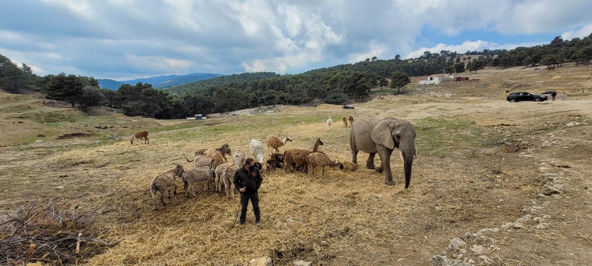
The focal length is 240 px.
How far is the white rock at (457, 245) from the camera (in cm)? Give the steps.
Edge pixels: (447, 250), (465, 242)
Physical size ≈ 38.4 cm
Size in the image = sqrt((465 - 447)^2 + (250 - 242)^2) = 20 px
Depth = focal length * physical size / size in the image = 240 * 38.4 / 20 = 460.8 cm
